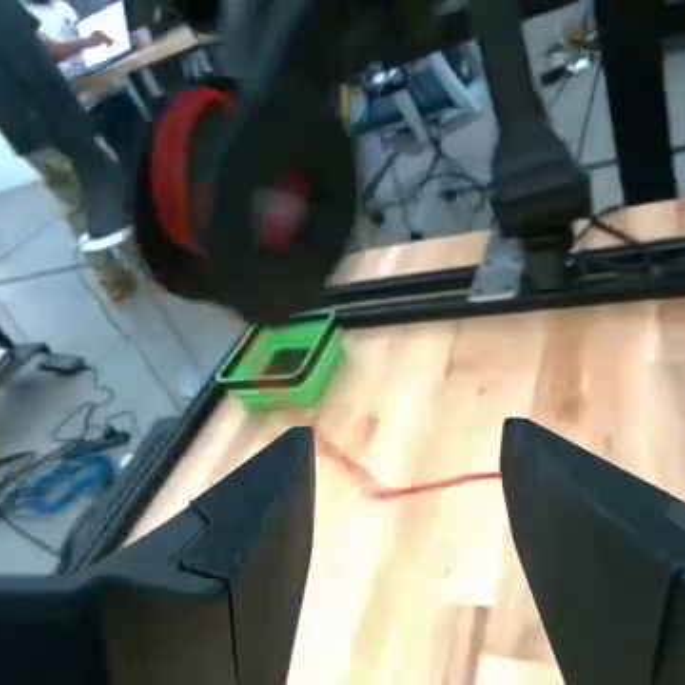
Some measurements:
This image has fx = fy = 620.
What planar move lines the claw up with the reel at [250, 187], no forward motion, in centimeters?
Jog 4.5 centimetres left and 3.6 centimetres up.
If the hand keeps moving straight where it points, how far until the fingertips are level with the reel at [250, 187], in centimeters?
11.3 centimetres ahead.
